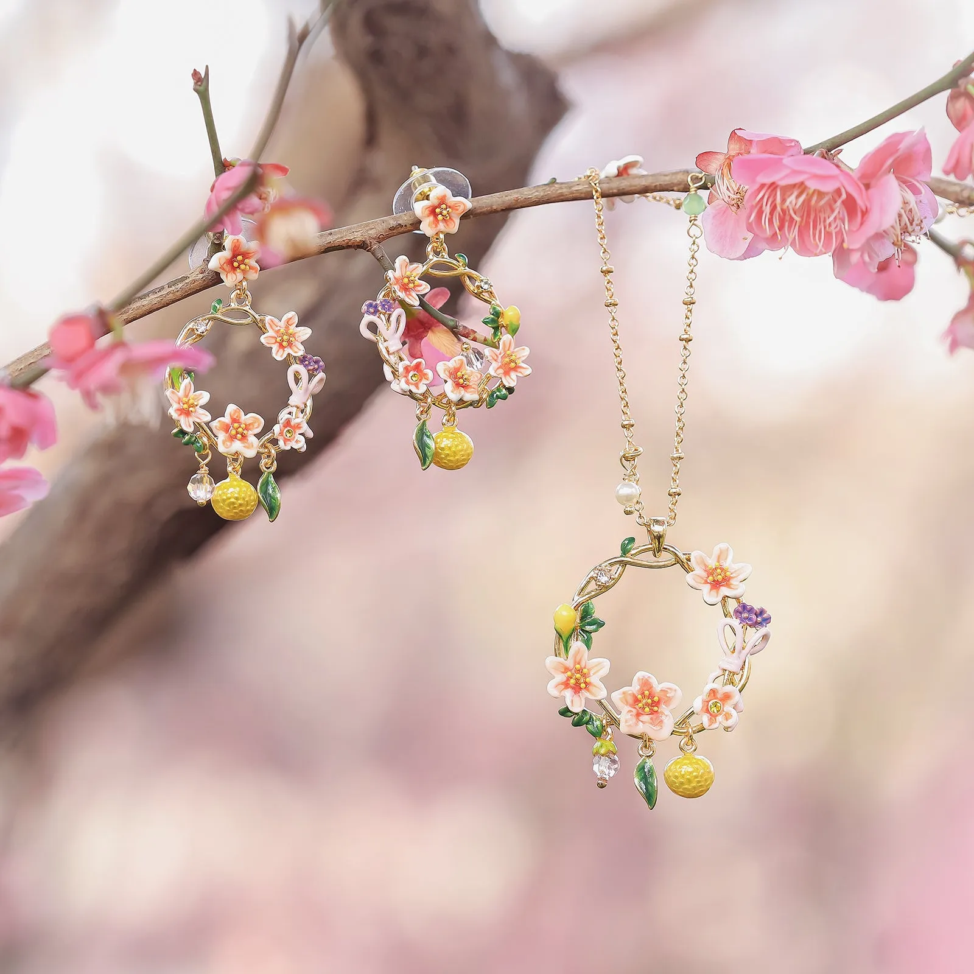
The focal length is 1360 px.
Please report the distance between the lens and the drop earring at column 438, row 336.
(1) 8.3 in
(2) 17.7 in
(1) 8.3 in

depth of the gold chain at column 618, row 355
(1) 4.1 in
(2) 34.1 in
(3) 16.8 in
(4) 8.2 in
(4) 8.2 in

If you measured from the camera, would the necklace at column 701, row 573 or the point at column 884, row 387 be closer?
(1) the necklace at column 701, row 573
(2) the point at column 884, row 387
(1) the necklace at column 701, row 573

